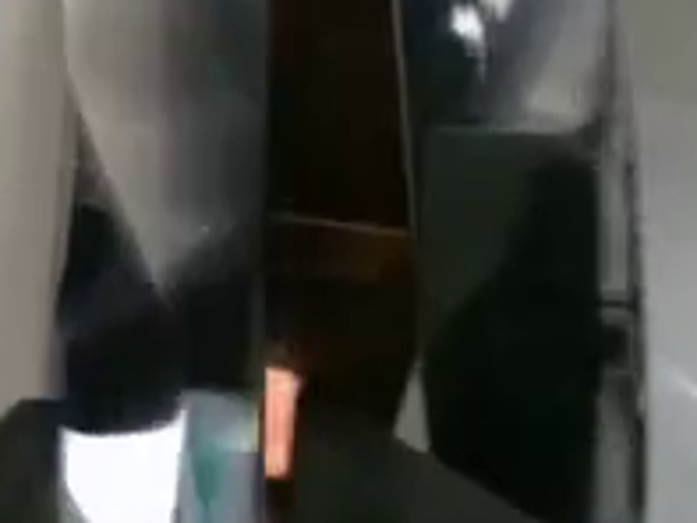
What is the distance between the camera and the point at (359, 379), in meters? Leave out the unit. 0.101
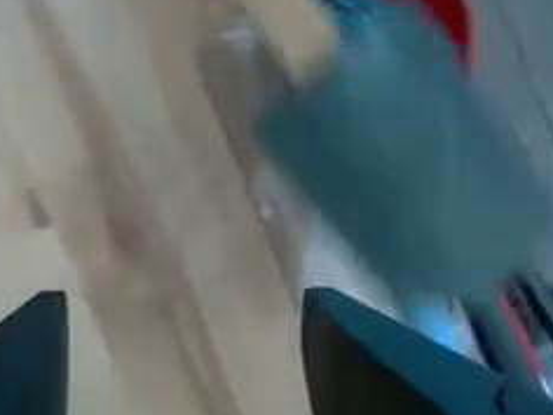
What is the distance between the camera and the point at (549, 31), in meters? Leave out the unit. 2.362
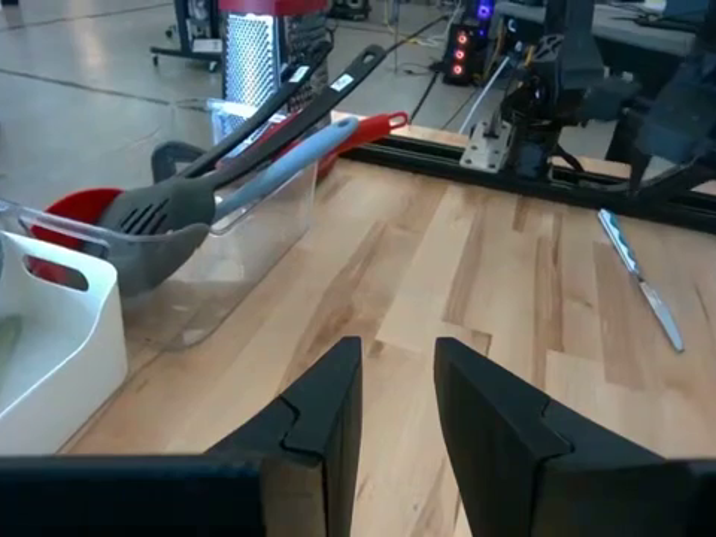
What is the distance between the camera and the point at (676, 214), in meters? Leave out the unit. 0.563
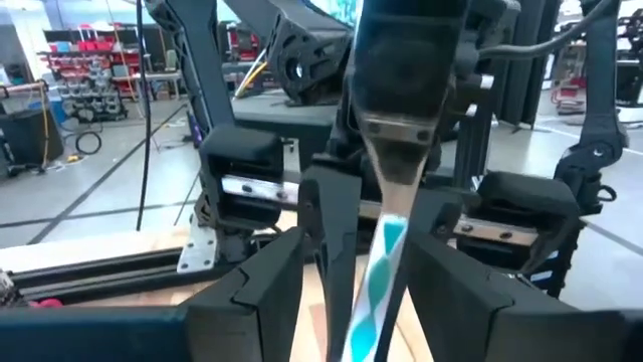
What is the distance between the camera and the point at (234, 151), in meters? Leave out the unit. 0.163
